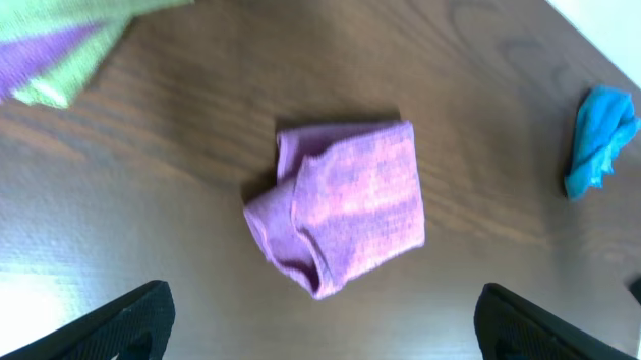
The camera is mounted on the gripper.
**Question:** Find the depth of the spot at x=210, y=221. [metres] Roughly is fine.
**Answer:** 0.26 m.

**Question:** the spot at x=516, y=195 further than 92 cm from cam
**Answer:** Nope.

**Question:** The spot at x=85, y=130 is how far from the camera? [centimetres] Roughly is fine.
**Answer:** 21 cm.

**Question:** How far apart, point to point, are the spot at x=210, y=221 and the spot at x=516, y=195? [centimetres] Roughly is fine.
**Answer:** 42 cm.

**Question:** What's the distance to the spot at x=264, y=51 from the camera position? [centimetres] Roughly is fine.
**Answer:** 27 cm.

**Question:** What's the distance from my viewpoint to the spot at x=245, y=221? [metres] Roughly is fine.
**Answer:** 0.27 m.

